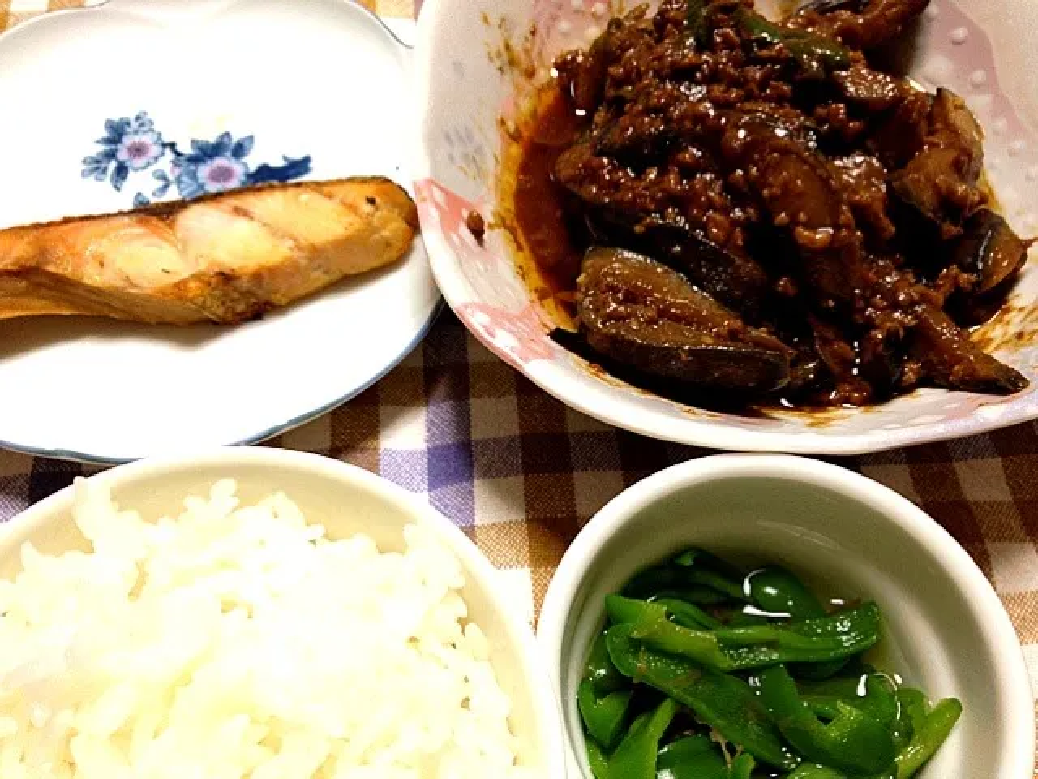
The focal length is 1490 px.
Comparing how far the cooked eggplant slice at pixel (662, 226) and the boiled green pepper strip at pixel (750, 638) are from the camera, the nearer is the boiled green pepper strip.
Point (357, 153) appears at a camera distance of 38 cm.
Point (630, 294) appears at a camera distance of 33 cm.
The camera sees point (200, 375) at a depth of 35 cm.
